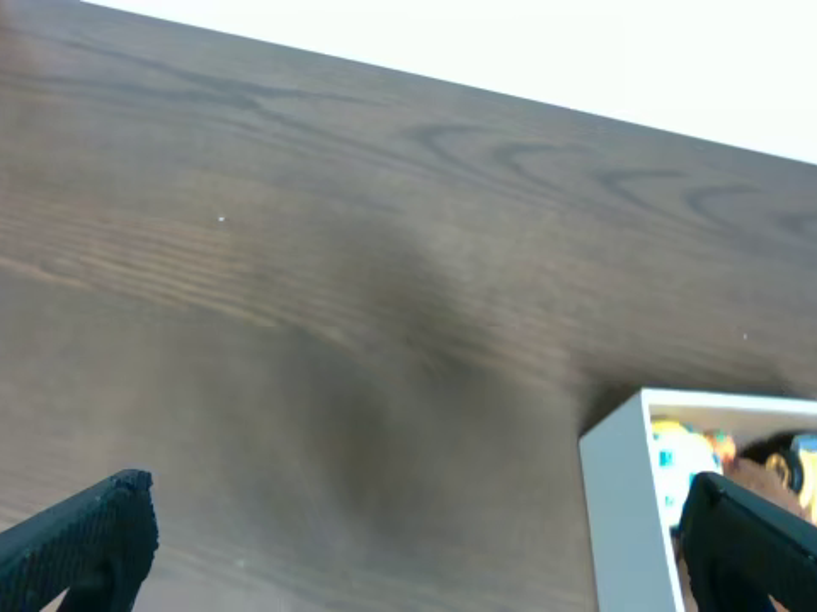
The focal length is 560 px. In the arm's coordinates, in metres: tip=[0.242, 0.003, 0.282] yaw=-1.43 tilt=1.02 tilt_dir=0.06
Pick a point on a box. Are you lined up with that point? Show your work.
Box: at (639, 580)
Where the gripper would land if it went straight down: (343, 609)
Error right in the picture ≈ 0.164 m
Error up in the picture ≈ 0.012 m
Picture right, in the arm's axes = (cos(yaw), sin(yaw)) = (cos(-1.43), sin(-1.43)) = (0.140, -0.990)
Picture up, in the arm's axes = (-sin(yaw), cos(yaw)) = (0.990, 0.140)
Move = error right · picture right + error up · picture up = 0.164 · (0.140, -0.990) + 0.012 · (0.990, 0.140) = (0.035, -0.161) m
Target = tip + move = (0.242, 0.003) + (0.035, -0.161) = (0.277, -0.158) m
Distance to move = √(0.035² + (-0.161)²) = 0.165 m
Lined up (within 0.02 m)? 0.165 ≥ 0.02, so no
